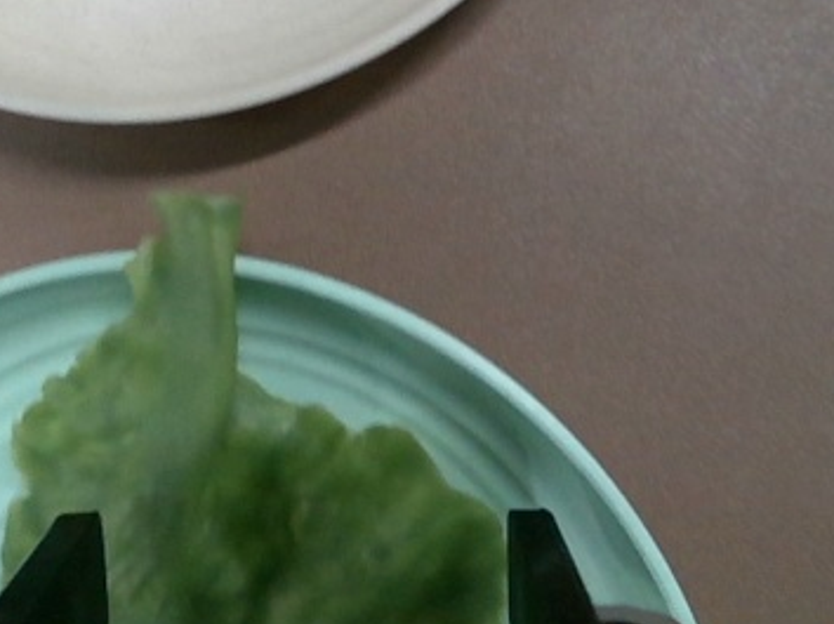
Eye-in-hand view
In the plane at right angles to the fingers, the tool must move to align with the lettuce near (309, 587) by 0.001 m right and 0.005 m down.
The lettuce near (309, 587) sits 0.158 m from the camera.
